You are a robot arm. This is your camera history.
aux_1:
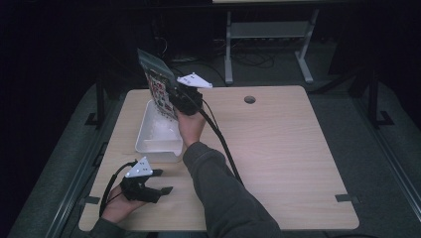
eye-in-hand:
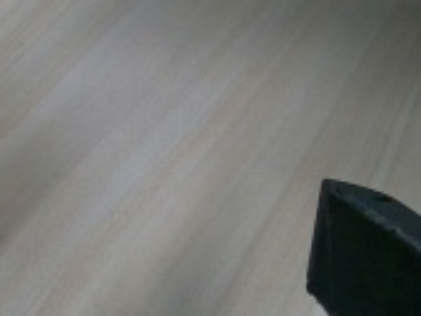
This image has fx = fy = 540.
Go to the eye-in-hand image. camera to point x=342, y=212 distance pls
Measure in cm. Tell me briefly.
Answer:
About 9.5 centimeters from the camera.
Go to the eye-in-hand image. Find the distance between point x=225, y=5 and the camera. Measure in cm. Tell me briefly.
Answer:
Approximately 21.8 centimeters.
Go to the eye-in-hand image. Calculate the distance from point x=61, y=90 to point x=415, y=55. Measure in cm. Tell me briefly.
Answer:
It's about 13.3 centimeters.
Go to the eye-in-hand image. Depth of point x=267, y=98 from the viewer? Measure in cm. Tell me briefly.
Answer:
It's roughly 19.7 centimeters from the lens.
